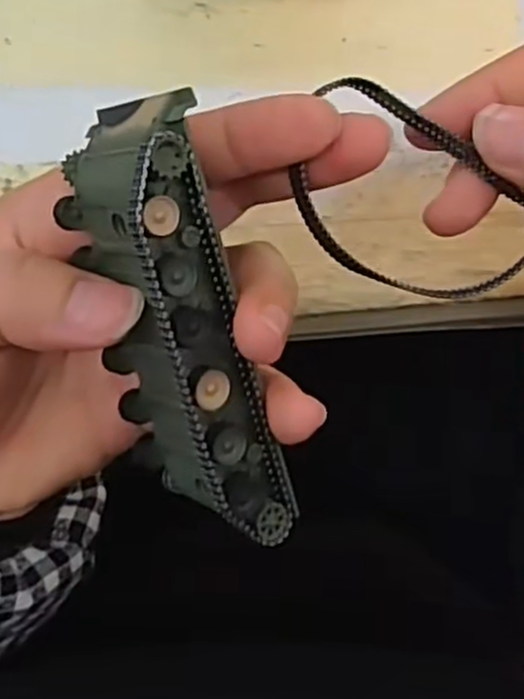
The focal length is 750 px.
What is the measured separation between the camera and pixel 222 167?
16.8cm

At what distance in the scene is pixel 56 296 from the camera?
0.162 m

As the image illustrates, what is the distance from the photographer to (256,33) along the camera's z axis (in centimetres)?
25.6

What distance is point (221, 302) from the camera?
16.0cm

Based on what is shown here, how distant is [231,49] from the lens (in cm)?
25.7

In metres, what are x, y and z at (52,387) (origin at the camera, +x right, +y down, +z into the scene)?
(-0.055, 0.008, 0.208)

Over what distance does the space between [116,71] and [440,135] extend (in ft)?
0.443

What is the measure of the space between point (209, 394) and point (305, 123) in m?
0.061

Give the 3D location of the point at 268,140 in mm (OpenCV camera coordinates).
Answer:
(2, -47, 160)

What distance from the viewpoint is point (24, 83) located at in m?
0.260

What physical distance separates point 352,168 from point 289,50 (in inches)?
4.53

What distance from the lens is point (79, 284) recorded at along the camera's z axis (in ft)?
0.541

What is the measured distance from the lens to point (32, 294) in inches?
6.30

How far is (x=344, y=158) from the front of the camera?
16.3cm

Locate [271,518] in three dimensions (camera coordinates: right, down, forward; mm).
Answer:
(3, 35, 174)
